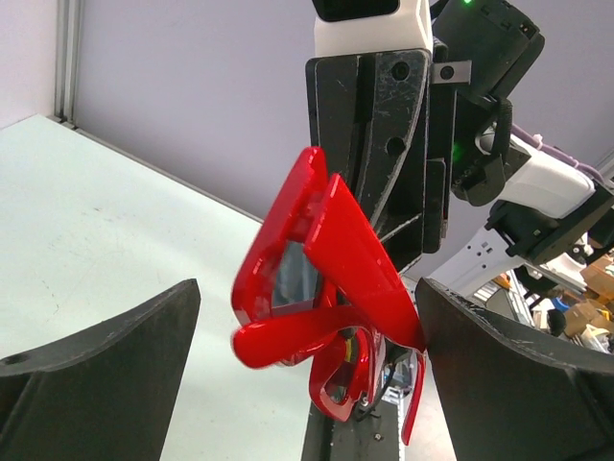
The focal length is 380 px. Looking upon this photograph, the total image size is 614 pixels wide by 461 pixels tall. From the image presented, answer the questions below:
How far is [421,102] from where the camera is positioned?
6.82 inches

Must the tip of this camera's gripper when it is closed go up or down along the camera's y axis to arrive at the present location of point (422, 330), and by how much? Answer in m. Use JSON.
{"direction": "down", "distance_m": 0.018}

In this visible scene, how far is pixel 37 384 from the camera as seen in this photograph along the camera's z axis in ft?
0.203

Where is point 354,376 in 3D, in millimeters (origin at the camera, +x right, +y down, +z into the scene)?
(20, 65, 168)

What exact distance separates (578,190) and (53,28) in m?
0.912

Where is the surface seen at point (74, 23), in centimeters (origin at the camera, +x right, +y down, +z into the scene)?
(-45.7, -40.6, 71.9)

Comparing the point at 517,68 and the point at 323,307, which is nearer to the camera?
the point at 323,307

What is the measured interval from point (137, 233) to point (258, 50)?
1.342ft

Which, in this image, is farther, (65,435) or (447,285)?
(447,285)

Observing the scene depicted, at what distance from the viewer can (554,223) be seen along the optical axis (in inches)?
17.71

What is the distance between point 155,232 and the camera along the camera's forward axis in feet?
2.263

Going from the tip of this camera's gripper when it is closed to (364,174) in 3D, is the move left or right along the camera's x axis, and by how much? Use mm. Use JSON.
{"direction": "right", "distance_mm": 26}

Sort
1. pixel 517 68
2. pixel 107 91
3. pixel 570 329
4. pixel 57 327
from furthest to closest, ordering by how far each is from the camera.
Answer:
pixel 570 329 → pixel 107 91 → pixel 57 327 → pixel 517 68

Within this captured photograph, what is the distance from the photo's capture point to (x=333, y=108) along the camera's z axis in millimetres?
178

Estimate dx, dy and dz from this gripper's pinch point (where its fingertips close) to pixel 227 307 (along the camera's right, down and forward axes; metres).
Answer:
(-0.140, 0.110, 0.495)

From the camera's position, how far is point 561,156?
1.334 feet

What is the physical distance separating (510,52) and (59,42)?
2.758 feet

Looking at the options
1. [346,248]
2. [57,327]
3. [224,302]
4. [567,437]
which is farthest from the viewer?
[224,302]

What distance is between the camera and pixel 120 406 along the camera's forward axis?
8.8 cm

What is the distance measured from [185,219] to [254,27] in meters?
0.386

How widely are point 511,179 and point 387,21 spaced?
0.255m

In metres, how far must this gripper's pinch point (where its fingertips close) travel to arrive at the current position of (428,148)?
0.100

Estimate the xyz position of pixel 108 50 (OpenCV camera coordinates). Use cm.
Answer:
(-41.0, -37.2, 75.4)

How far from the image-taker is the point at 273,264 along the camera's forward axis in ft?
0.284

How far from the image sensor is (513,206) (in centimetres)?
48.2

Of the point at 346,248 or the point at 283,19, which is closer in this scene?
the point at 346,248

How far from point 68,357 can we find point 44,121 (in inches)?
35.20
